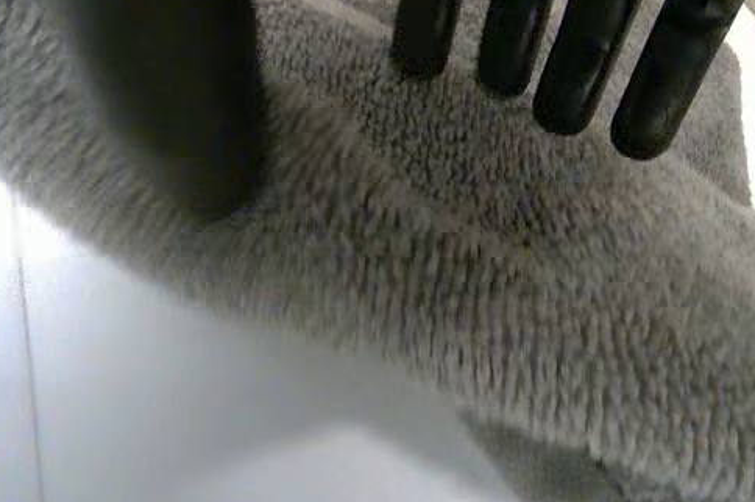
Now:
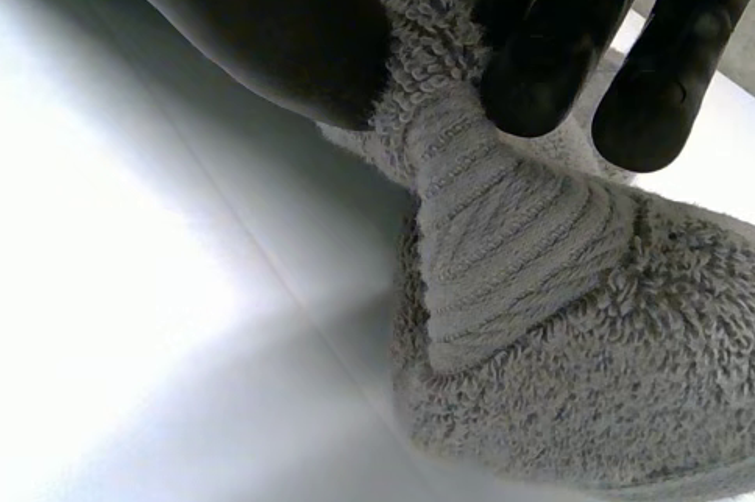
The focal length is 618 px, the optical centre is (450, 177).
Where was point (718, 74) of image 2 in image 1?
out of view
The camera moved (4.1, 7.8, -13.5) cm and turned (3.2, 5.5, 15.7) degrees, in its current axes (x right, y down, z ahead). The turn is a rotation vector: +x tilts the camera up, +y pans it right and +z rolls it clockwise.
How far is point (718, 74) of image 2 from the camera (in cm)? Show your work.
In image 1: out of view, so can't triangulate
Estimated depth ≈ 60.6 cm
